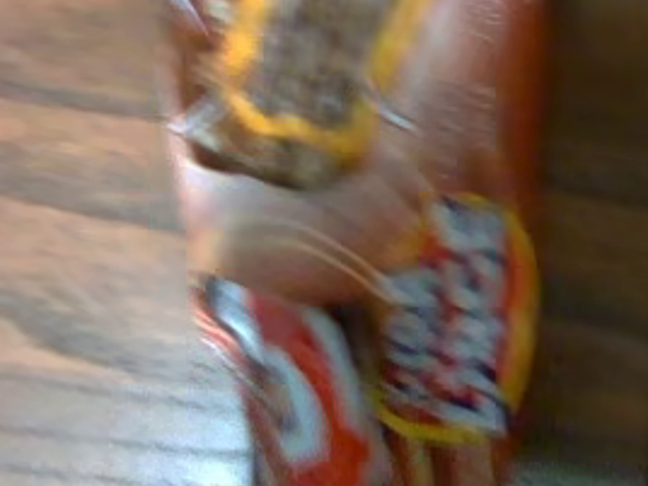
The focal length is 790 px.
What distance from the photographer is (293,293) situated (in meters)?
0.08

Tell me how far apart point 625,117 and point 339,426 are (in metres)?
0.05

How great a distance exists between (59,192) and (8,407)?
0.107 ft

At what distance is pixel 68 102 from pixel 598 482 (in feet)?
0.28

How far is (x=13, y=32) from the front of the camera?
4.28 inches

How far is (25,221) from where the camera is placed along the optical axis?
0.368 ft

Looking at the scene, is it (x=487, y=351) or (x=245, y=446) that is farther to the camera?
(x=245, y=446)

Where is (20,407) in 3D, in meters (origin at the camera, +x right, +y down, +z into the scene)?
(-0.043, 0.024, 0.116)

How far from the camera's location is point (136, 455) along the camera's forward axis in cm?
11.2

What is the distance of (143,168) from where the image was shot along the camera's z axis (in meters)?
0.11

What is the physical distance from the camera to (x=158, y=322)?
10.8 centimetres

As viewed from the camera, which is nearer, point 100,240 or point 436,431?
point 436,431

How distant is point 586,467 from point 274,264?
0.05 m

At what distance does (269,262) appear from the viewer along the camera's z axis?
7.9 cm

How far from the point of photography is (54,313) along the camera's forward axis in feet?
0.37

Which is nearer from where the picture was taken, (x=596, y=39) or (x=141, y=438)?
(x=596, y=39)

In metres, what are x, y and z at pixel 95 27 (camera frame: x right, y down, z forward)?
(-0.029, -0.027, 0.105)

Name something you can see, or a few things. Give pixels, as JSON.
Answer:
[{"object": "wrapper", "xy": [368, 206]}]
